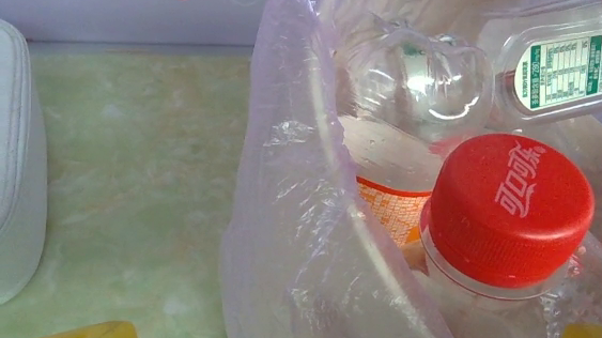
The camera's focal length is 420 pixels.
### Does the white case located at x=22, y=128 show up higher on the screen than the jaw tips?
Yes.

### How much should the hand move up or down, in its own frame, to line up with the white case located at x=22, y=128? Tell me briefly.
Move 1.4 inches down.

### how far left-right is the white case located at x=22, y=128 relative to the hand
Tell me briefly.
About 9.2 inches to the left, I think.

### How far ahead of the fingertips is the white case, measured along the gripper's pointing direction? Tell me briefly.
Roughly 8.1 inches ahead of the tips.

